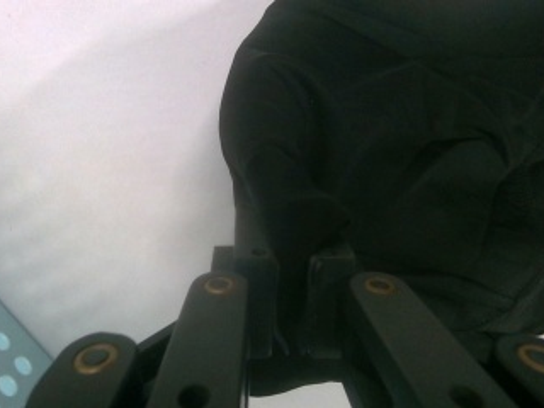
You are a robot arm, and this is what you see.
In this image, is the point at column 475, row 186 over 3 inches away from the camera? Yes.
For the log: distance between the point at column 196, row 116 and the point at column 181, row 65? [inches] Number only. 1.0
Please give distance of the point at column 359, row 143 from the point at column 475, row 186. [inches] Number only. 2.7
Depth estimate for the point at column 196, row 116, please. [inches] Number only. 7.4
